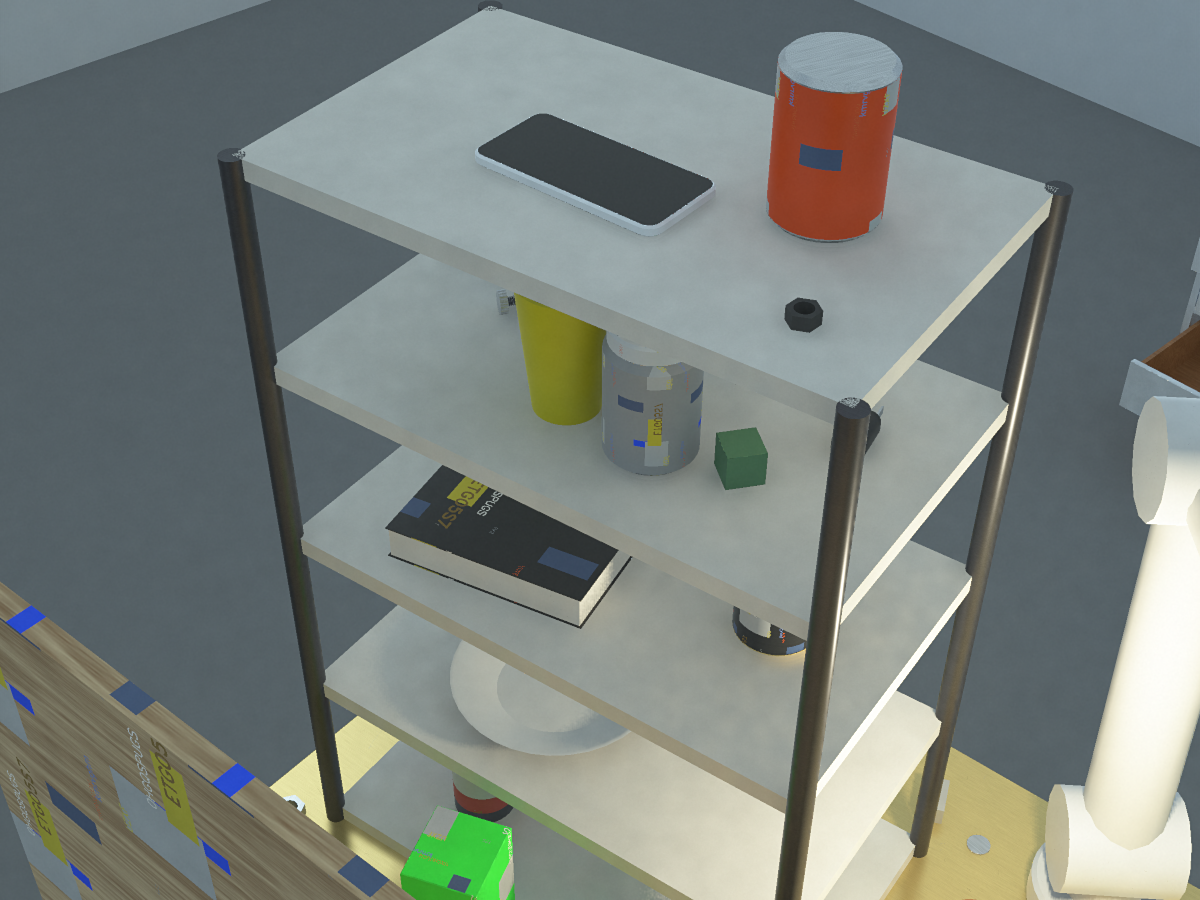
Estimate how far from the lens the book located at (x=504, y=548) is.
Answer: 4.2 feet
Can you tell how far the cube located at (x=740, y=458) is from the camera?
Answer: 3.6 feet
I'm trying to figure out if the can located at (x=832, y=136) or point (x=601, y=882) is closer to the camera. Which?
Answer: The can located at (x=832, y=136)
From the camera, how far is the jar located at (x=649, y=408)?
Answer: 3.5 feet
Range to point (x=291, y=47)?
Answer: 14.5 feet
